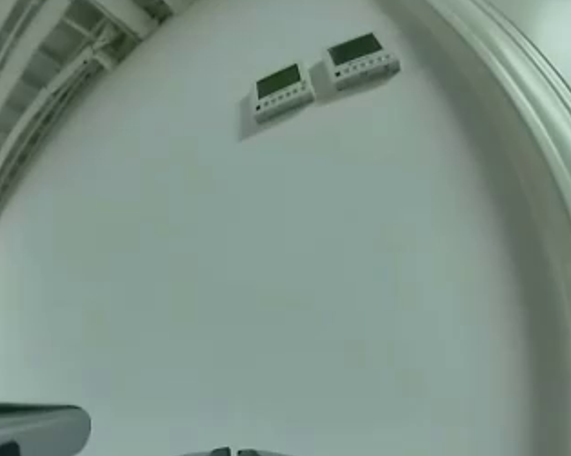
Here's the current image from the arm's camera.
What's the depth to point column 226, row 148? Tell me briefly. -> 41.4 cm.
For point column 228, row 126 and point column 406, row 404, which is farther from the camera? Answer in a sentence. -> That would be point column 228, row 126.
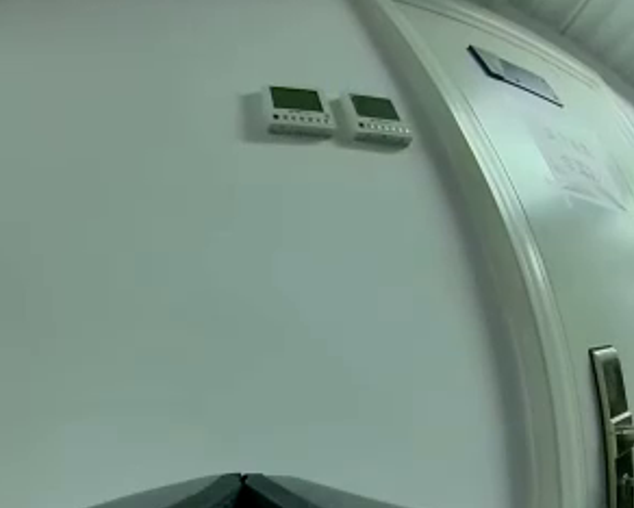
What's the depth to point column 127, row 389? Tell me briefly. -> 22.1 cm.
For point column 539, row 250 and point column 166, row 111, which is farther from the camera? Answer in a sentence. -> That would be point column 539, row 250.
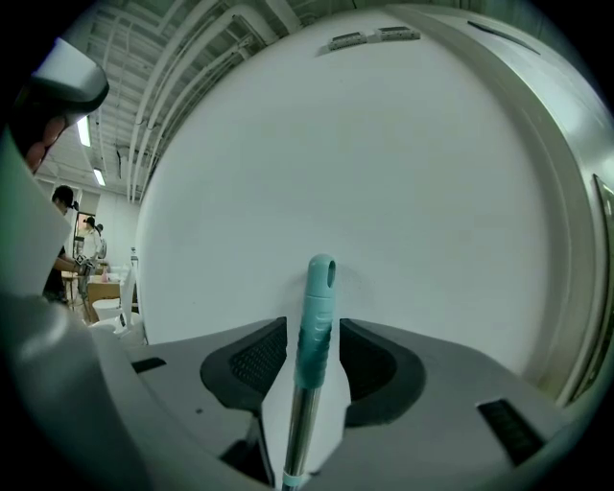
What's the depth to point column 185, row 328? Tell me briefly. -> 23.6 cm.
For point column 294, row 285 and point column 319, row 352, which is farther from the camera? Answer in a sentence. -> That would be point column 294, row 285.
